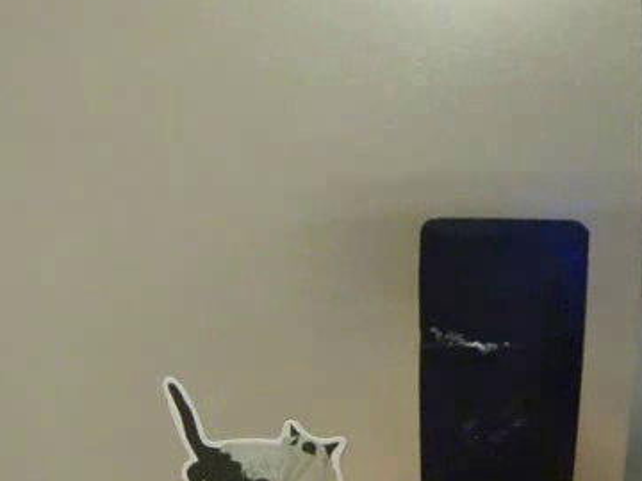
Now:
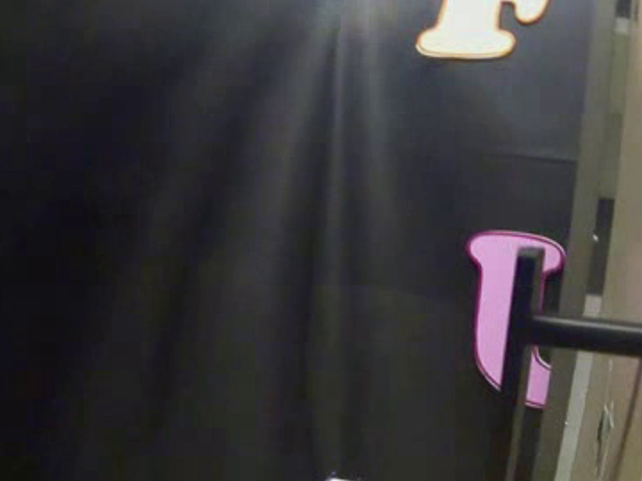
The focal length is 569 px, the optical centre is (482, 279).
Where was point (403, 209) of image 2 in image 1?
hidden
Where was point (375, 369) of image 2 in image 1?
hidden
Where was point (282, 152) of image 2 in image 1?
hidden
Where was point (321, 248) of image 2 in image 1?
hidden
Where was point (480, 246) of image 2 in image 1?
hidden
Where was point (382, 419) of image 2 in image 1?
hidden
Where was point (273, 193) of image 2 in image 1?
hidden
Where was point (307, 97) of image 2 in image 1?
hidden
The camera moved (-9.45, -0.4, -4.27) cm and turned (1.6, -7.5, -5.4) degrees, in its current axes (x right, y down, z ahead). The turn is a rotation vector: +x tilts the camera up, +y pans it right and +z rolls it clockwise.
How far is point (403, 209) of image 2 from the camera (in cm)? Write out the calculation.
In image 1: hidden, so can't triangulate
Estimated depth: about 31.9 cm
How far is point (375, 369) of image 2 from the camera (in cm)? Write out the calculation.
In image 1: hidden, so can't triangulate
Estimated depth: about 32.0 cm
